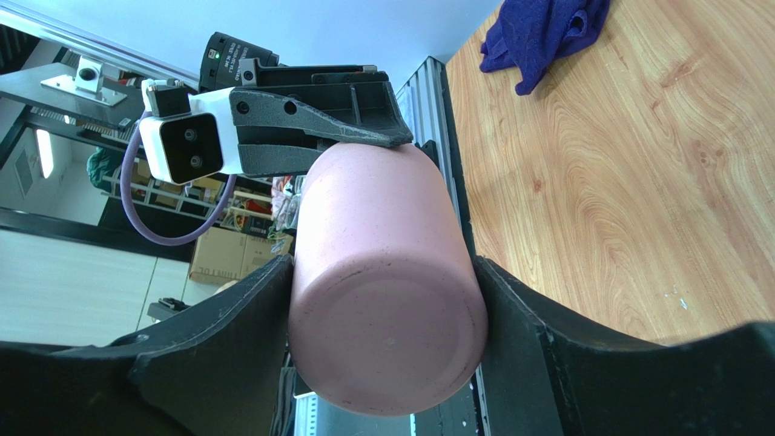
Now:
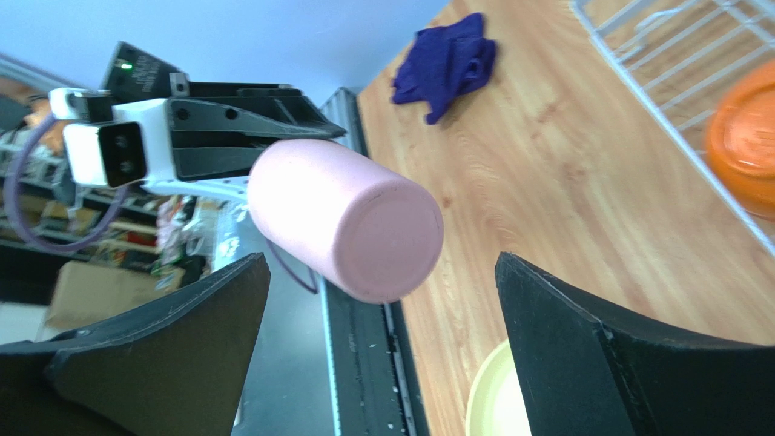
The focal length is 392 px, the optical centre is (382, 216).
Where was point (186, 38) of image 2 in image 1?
[273, 19]
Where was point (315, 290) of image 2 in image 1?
hidden
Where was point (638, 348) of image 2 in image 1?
on the gripper
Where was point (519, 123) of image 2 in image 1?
[634, 89]
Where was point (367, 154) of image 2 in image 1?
[452, 129]
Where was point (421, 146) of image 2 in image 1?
[512, 120]
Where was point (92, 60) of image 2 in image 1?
[196, 49]
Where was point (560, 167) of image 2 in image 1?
[688, 145]
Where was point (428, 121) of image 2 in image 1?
[520, 91]
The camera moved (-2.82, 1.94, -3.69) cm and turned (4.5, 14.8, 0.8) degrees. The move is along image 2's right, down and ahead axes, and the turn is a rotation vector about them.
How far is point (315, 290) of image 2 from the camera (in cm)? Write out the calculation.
In image 1: hidden, so can't triangulate
Depth by eye ≈ 69.7 cm
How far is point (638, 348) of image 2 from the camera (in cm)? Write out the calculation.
In image 1: it moves with the camera, so can't triangulate
Depth by eye ≈ 6.4 cm
